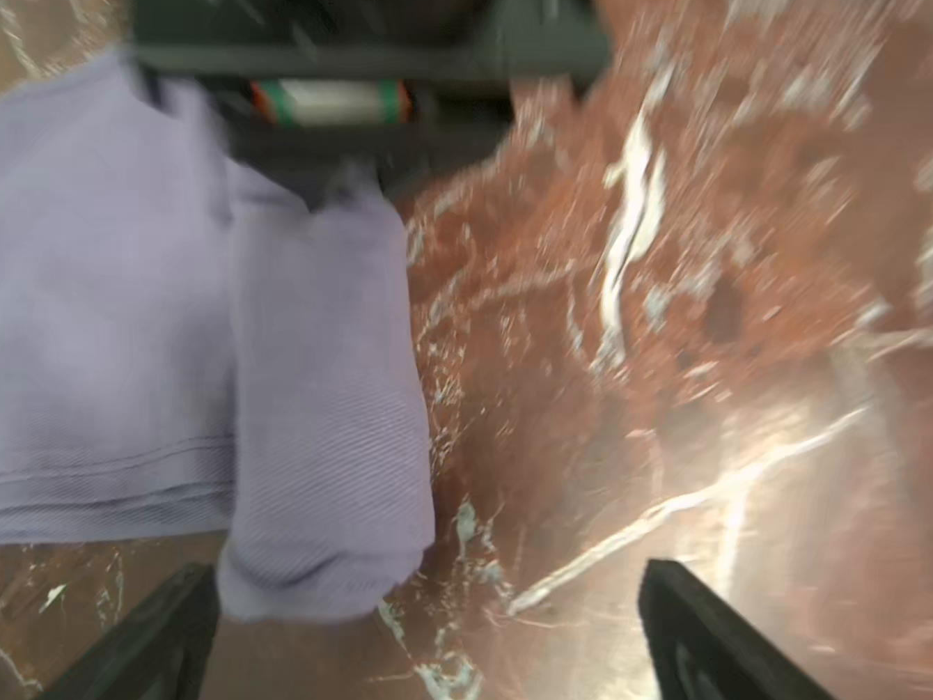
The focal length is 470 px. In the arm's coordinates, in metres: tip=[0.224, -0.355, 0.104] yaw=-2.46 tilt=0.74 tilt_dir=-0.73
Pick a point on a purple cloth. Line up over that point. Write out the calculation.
Purple cloth: at (331, 393)
Where the gripper would land: (461, 515)
Error right in the image: about -0.037 m
Error up in the image: about 0.040 m
Image right, in the arm's axes = (cos(yaw), sin(yaw)) = (cos(-2.46), sin(-2.46)) = (-0.777, -0.630)
Image up, in the arm's axes = (-sin(yaw), cos(yaw)) = (0.630, -0.777)
Move = error right * image right + error up * image up = -0.037 * (-0.777, -0.630) + 0.040 * (0.630, -0.777) = (0.054, -0.008) m
Goal = tip + move = (0.224, -0.355) + (0.054, -0.008) = (0.278, -0.363) m
Distance to move = sqrt(0.054^2 + (-0.008)^2) = 0.055 m
Already lined up (within 0.02 m)? 0.055 >= 0.02, so no
